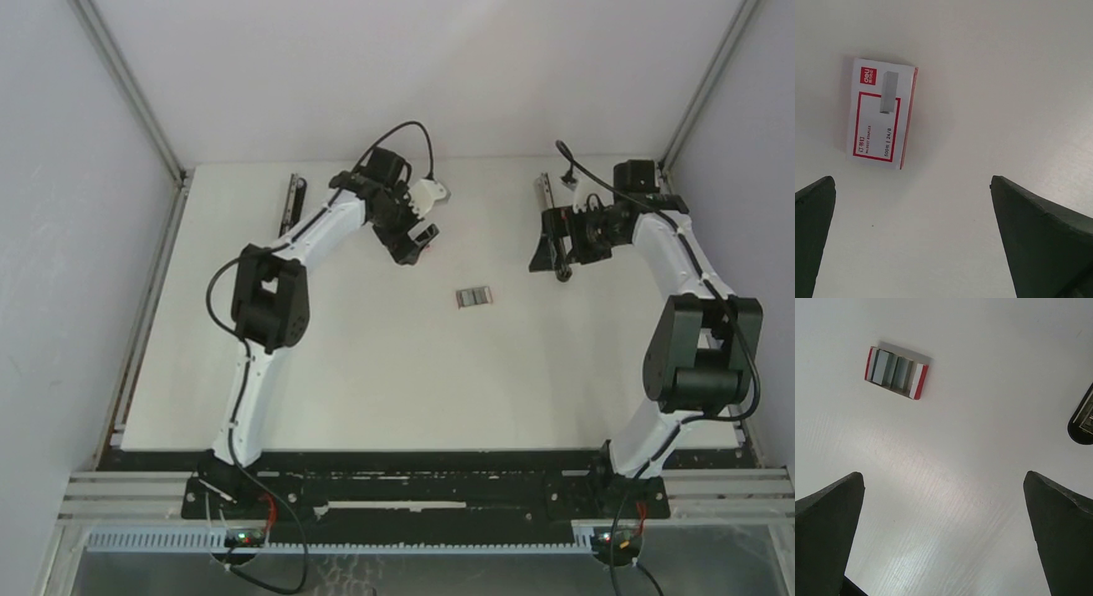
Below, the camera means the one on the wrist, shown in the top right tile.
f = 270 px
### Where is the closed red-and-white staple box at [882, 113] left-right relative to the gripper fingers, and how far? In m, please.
0.019 meters left.

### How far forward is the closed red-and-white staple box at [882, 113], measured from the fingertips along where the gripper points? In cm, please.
4.5 centimeters.

